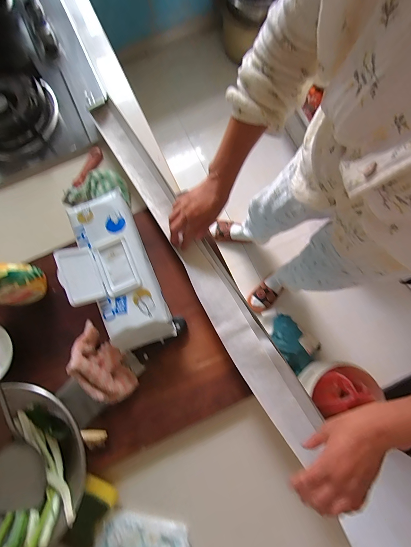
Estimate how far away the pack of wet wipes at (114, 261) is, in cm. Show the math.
Edge pixels: (79, 204), (135, 349)
Physical size ≈ 27.9 cm
Size in the image = √((135 − 79)² + (349 − 204)²) = 155 px
Focal length ≈ 270 px
Depth = focal length × physical size ÷ size in the image = 270 × 27.9 ÷ 155 = 48.6 cm
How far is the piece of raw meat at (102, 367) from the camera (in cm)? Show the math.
Edge pixels: (74, 342), (127, 397)
Physical size ≈ 14.1 cm
Size in the image = √((127 − 74)² + (397 − 342)²) = 76 px
Depth = focal length × physical size ÷ size in the image = 270 × 14.1 ÷ 76 = 50.1 cm
